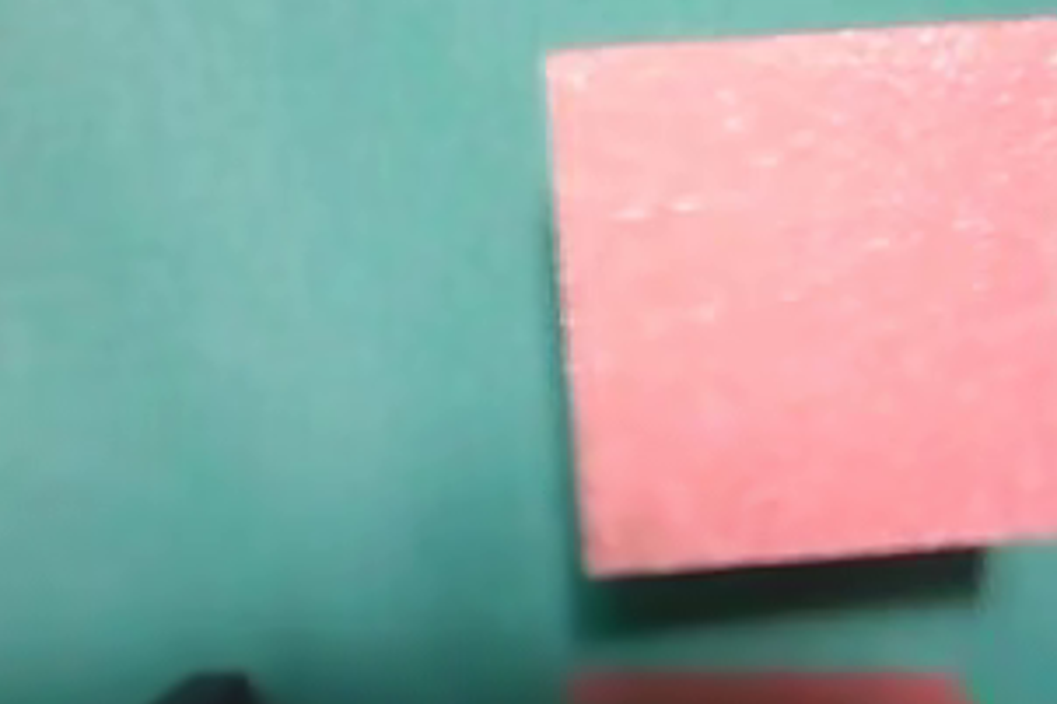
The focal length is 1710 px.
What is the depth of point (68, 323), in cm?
12.3
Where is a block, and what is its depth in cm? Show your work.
Pixel: (820, 229)
Edges: (804, 36), (841, 554)
Span in the image = √((841 - 804)² + (554 - 36)²) = 519 px
Actual span ≈ 3.0 cm
Distance from the camera = focal length · actual span / span in the image = 1710 · 3.0 / 519 = 9.9 cm
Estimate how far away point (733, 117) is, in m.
0.097
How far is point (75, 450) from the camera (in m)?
0.124
